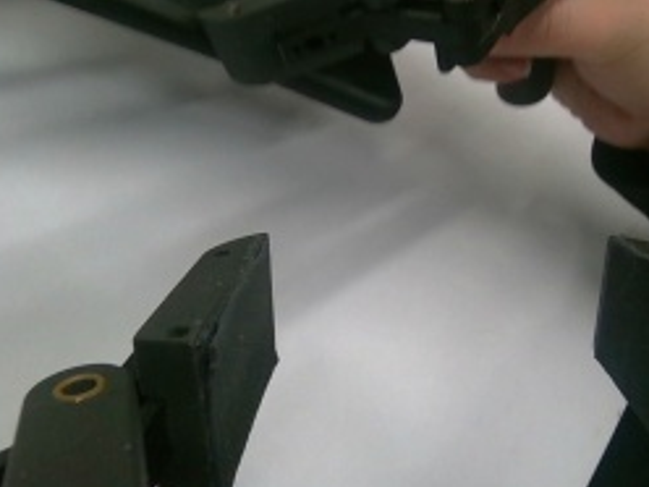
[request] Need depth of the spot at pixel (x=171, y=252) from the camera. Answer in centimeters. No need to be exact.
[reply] 18 cm.
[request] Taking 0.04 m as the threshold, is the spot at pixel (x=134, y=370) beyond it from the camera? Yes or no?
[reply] Yes.
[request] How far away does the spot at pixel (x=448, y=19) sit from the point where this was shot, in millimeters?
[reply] 139 mm.
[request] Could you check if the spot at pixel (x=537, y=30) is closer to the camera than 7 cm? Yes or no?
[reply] No.
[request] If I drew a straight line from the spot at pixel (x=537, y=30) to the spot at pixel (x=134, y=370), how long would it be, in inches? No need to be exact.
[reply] 6 in.
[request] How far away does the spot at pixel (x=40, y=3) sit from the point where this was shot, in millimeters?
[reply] 203 mm.
